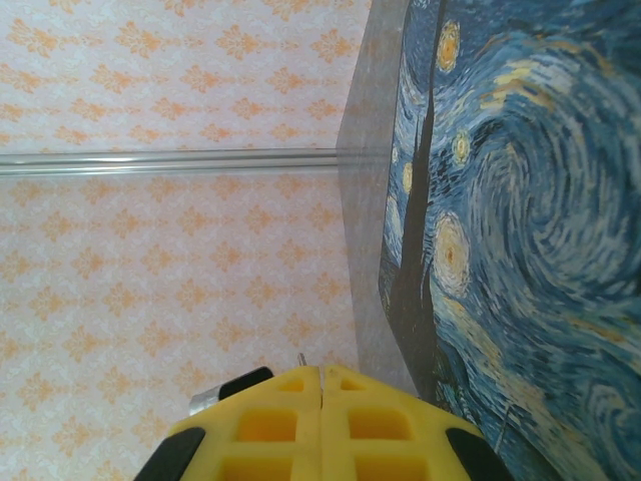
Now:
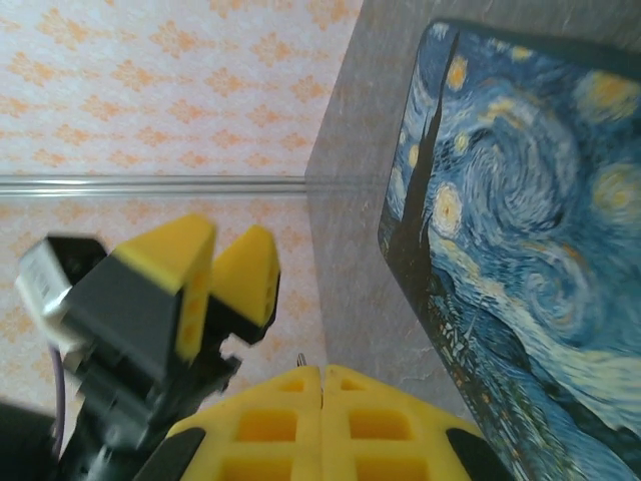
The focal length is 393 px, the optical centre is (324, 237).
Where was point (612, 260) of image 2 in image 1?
out of view
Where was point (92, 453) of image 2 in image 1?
out of view
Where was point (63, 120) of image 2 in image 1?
[76, 94]
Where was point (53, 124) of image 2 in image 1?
[67, 99]
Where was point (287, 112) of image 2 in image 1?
[312, 75]
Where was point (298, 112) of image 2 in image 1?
[324, 75]
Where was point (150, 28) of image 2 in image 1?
out of view
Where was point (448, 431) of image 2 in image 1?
on the gripper
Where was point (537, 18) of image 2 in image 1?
out of view
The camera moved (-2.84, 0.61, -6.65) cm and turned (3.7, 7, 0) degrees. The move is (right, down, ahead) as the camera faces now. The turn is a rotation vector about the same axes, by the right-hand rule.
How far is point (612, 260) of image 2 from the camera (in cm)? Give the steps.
In image 1: out of view, so can't triangulate
Depth ~ 9.6 cm
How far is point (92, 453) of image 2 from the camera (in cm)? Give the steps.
In image 1: out of view, so can't triangulate
Depth ~ 20.0 cm
